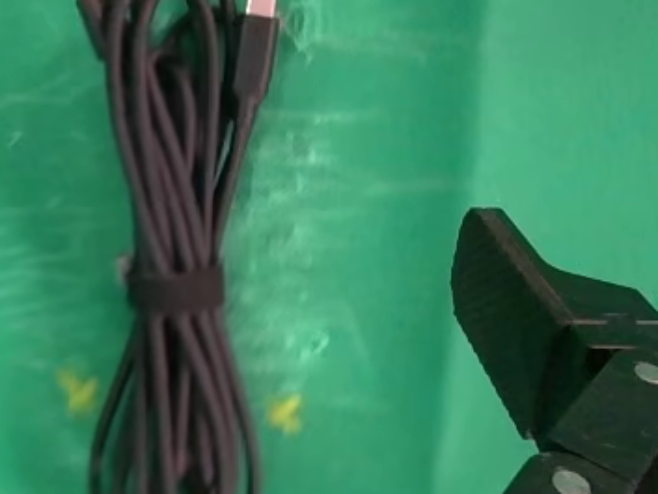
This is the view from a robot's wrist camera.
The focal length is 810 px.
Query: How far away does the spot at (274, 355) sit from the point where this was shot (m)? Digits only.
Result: 0.246
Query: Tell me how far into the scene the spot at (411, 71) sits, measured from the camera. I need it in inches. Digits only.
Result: 9.0
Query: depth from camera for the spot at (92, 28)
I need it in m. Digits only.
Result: 0.205
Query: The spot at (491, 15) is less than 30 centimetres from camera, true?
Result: Yes.
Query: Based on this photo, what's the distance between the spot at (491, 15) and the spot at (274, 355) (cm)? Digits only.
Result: 11.3
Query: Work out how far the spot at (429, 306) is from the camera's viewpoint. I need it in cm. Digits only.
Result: 24.6
